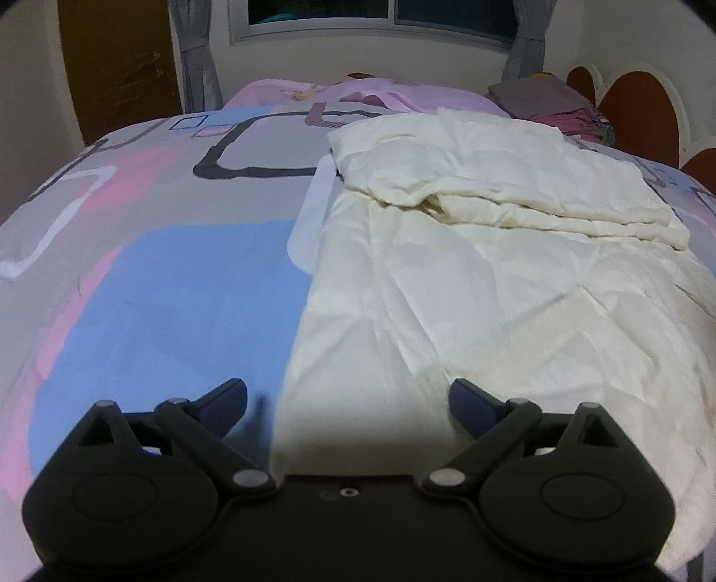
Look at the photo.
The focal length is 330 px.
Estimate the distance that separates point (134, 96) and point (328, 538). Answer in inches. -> 82.4 in.
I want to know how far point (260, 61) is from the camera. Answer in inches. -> 53.6 in.
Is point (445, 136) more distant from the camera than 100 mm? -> Yes.
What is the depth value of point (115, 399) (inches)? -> 6.2 in.
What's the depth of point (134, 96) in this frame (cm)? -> 128.3 cm.
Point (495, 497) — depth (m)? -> 0.051 m.
